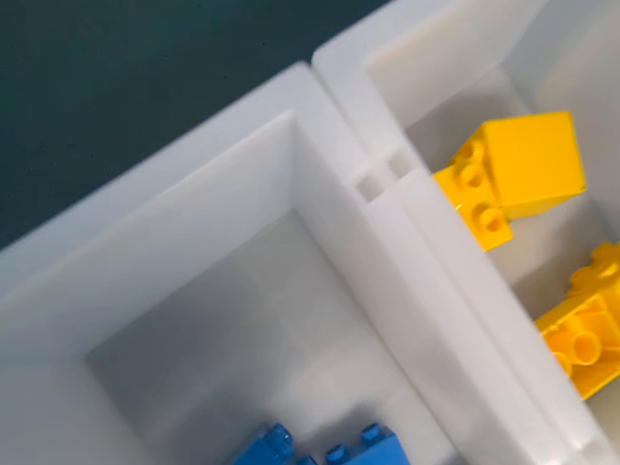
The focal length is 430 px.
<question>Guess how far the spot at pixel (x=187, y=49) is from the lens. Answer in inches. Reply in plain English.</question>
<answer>The range from the camera to the spot at pixel (x=187, y=49) is 8.0 in.</answer>
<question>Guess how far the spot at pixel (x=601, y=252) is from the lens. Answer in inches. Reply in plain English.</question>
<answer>The range from the camera to the spot at pixel (x=601, y=252) is 7.0 in.</answer>
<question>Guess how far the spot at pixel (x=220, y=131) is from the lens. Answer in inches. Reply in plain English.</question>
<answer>The range from the camera to the spot at pixel (x=220, y=131) is 4.6 in.</answer>
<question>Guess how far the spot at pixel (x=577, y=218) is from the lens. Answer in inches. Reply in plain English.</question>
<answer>The range from the camera to the spot at pixel (x=577, y=218) is 7.5 in.</answer>
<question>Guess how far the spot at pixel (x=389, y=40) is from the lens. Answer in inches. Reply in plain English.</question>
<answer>The range from the camera to the spot at pixel (x=389, y=40) is 4.8 in.</answer>
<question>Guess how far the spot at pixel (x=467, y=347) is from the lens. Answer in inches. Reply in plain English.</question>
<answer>The range from the camera to the spot at pixel (x=467, y=347) is 4.1 in.</answer>
